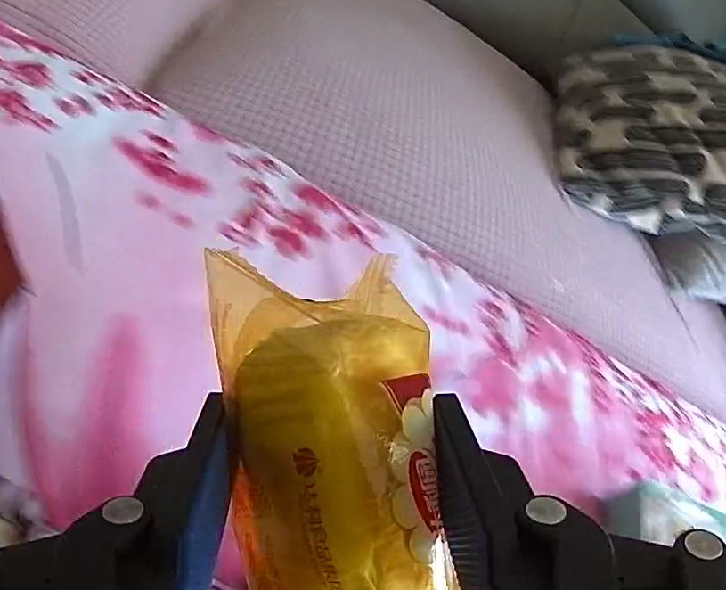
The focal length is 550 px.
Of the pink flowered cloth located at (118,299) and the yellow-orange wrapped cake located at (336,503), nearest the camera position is the yellow-orange wrapped cake.
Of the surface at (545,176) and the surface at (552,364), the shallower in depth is the surface at (552,364).
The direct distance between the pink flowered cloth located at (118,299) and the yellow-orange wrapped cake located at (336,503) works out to 12.8 cm.
